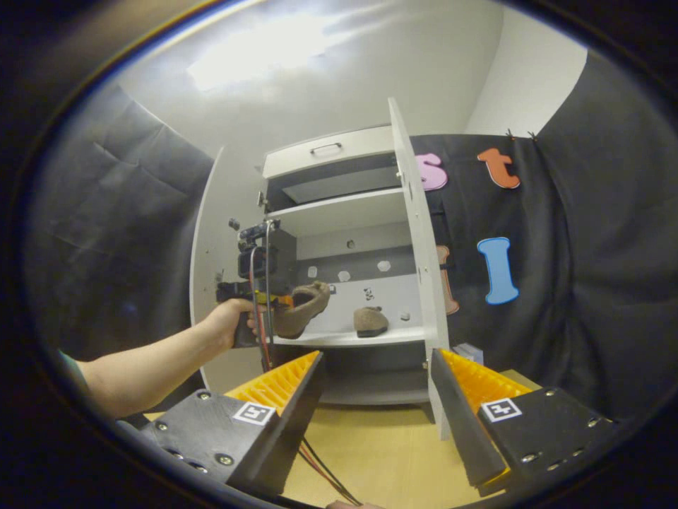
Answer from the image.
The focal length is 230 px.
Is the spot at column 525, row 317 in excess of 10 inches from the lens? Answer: Yes.
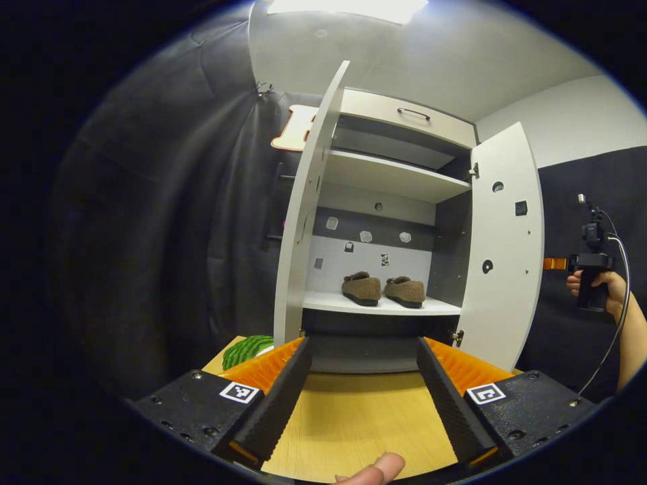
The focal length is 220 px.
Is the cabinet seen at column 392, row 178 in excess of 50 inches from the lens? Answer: No.
